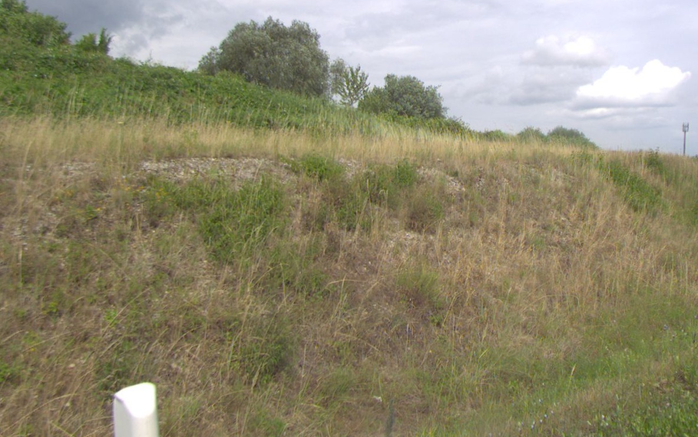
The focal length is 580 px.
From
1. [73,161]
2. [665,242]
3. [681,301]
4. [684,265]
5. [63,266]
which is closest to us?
[63,266]

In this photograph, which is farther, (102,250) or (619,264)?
(619,264)

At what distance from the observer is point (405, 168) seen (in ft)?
30.2

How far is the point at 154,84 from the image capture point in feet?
70.1

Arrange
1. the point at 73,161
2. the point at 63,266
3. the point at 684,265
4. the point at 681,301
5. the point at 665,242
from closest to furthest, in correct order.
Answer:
the point at 63,266 < the point at 73,161 < the point at 681,301 < the point at 684,265 < the point at 665,242

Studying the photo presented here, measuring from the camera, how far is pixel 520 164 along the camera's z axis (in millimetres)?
12487

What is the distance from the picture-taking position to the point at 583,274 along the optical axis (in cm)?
877

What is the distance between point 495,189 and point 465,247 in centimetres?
261

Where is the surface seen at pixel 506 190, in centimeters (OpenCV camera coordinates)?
(284, -48, 1030)

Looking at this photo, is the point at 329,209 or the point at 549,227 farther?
the point at 549,227

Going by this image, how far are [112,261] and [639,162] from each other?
18.5 m

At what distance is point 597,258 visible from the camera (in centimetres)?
977

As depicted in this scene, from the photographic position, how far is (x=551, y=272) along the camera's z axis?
8633mm

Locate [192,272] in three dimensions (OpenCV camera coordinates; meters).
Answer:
(-1.51, 0.51, 5.91)

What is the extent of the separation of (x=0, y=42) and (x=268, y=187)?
55.2ft

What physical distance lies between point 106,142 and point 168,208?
2158 mm

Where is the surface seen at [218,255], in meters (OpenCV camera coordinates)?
(-1.33, 0.36, 6.18)

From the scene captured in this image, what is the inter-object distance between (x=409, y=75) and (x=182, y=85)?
180 ft

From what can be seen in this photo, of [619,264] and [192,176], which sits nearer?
[192,176]

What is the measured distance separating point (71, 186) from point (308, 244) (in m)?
2.55

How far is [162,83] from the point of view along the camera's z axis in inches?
847

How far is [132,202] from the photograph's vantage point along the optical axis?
255 inches

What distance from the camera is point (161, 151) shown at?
7.90 meters
